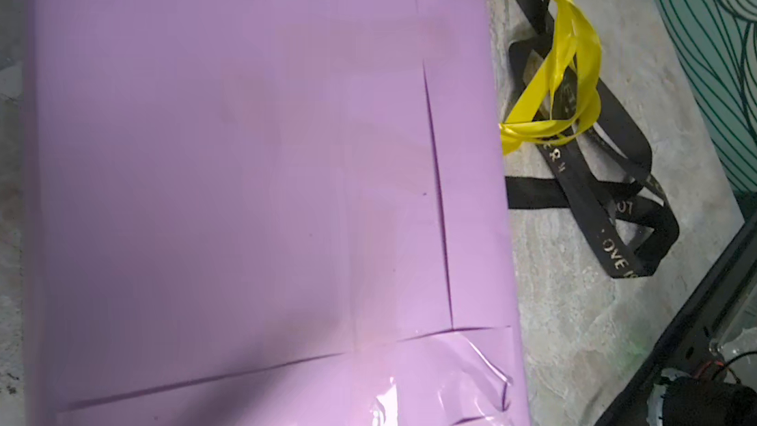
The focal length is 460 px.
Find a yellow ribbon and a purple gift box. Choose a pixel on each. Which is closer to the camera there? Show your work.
Yellow ribbon: at (576, 43), depth ≈ 37.4 cm
Purple gift box: at (271, 336), depth ≈ 14.1 cm
Depths: 14.1 < 37.4
Answer: purple gift box
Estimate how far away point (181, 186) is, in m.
0.134
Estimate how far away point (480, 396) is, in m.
0.172
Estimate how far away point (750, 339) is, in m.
0.492
